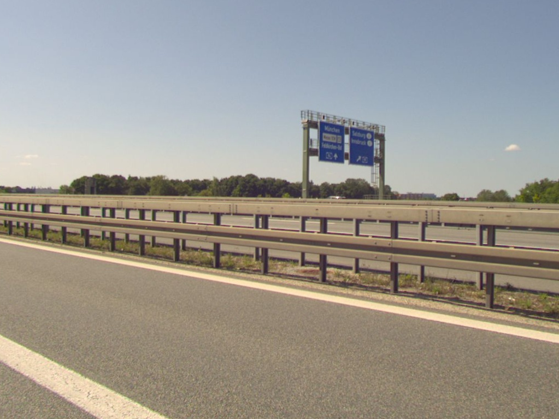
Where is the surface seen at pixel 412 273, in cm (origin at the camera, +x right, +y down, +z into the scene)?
(267, 124, 1108)

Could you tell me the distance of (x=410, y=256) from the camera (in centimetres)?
736

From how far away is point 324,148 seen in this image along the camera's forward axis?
58.3 metres

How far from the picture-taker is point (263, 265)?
1167cm

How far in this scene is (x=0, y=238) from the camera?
17.0m

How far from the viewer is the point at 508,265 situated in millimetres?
6386

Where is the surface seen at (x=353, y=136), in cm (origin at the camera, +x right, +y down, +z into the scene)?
(847, -817, 6232)

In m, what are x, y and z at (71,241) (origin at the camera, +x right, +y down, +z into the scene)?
(-6.54, 0.96, 17.20)

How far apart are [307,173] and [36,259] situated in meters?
46.5

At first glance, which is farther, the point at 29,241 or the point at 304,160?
the point at 304,160

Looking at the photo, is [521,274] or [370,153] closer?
[521,274]

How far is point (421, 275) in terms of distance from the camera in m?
10.8

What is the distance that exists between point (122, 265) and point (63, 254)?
8.71 feet

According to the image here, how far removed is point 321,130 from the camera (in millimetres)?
57850

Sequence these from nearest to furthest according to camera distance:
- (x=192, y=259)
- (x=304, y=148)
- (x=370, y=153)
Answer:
(x=192, y=259)
(x=304, y=148)
(x=370, y=153)

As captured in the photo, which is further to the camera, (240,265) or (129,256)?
(129,256)

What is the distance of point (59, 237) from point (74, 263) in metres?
7.68

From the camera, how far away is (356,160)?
62.9m

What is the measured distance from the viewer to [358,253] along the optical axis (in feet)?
25.6

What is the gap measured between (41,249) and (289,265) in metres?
6.38

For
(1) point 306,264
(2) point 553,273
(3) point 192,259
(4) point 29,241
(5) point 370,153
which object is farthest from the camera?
(5) point 370,153

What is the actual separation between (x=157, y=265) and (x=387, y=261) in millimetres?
4866

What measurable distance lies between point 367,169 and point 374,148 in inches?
113
